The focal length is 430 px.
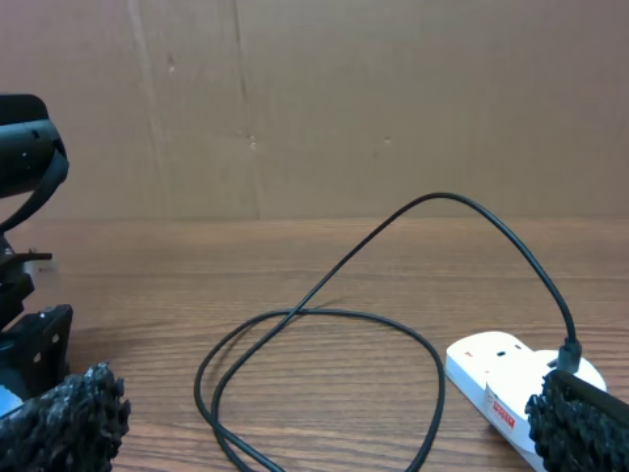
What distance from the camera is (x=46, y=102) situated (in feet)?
2.049

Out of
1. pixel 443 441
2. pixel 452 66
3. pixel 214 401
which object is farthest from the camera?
pixel 452 66

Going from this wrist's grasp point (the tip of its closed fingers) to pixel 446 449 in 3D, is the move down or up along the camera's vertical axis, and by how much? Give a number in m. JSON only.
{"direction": "down", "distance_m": 0.109}

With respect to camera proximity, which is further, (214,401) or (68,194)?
(68,194)

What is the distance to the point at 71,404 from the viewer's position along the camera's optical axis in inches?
3.07

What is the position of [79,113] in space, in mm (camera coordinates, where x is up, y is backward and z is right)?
(176, -625, -337)

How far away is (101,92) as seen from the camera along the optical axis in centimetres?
60.7

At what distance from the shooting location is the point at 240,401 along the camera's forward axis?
1.090 ft

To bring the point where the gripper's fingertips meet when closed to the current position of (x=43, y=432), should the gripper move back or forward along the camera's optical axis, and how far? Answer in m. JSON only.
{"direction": "back", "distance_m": 0.024}

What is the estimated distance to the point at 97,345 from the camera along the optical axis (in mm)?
409

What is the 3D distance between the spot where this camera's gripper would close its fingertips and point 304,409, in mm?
245

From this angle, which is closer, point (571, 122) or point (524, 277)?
point (524, 277)

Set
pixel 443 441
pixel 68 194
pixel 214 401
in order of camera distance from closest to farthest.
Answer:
pixel 443 441
pixel 214 401
pixel 68 194

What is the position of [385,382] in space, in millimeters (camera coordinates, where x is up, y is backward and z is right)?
(-117, -338, 58)

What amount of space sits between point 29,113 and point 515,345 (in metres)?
0.391

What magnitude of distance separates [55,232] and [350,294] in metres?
0.485

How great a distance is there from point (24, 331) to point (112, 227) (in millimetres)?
405

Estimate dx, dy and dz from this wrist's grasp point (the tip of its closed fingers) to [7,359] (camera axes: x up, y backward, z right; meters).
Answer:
(-0.041, -0.170, -0.190)

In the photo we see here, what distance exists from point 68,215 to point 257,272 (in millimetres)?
388

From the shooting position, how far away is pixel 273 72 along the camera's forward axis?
56.5 cm

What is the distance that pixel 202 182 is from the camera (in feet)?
2.124

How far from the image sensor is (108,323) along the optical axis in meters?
0.441

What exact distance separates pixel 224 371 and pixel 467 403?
0.197 m

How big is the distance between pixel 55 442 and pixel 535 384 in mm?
257

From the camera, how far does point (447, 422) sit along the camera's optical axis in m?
0.298

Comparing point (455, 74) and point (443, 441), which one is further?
point (455, 74)

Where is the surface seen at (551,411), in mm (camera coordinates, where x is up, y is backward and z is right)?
(-38, -88, 51)
